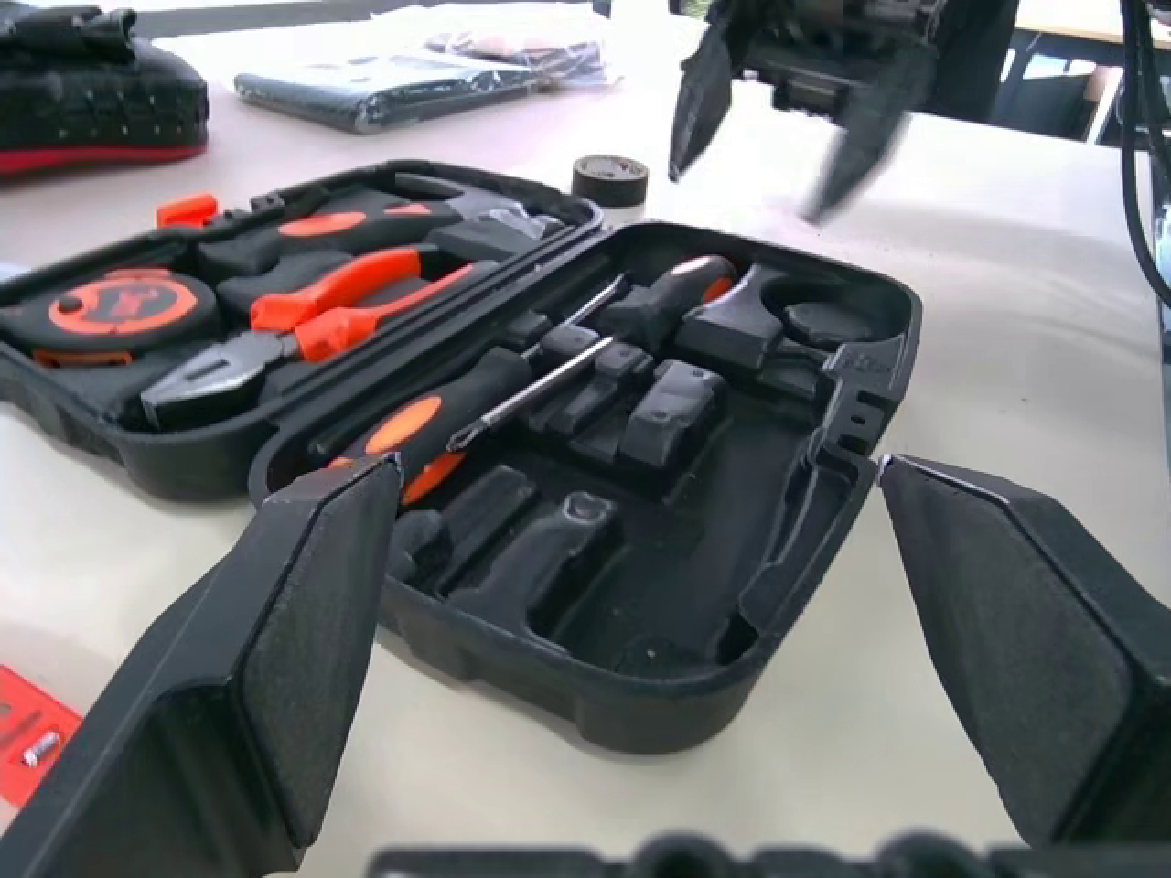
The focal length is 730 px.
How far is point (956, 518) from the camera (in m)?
0.086
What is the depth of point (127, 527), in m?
0.199
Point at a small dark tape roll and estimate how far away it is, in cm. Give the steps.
Position in the image: (608, 180)
Edges: (571, 182), (646, 182)
Apparent size = 646 − 571 = 75 px
Physical size ≈ 4.7 cm
Distance from the camera = focal length × physical size ÷ apparent size = 730 × 4.7 ÷ 75 = 45.7 cm
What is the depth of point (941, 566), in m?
0.089
